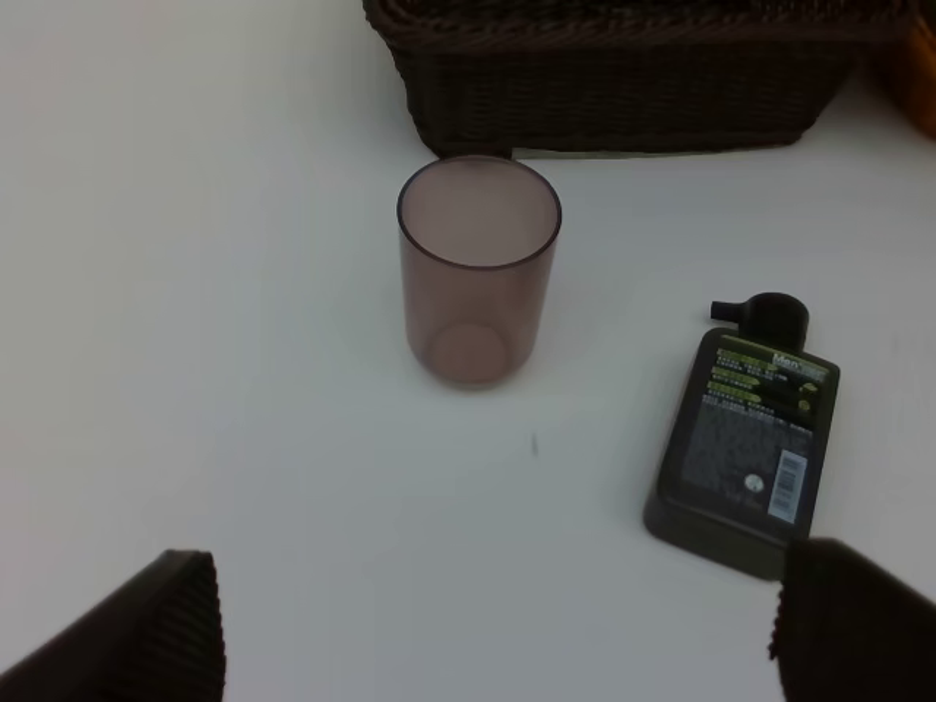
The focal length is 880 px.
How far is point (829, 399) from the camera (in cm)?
40.3
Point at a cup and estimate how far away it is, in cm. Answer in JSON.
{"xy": [478, 269], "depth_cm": 35.2}
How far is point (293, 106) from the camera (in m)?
0.546
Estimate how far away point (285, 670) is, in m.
0.358
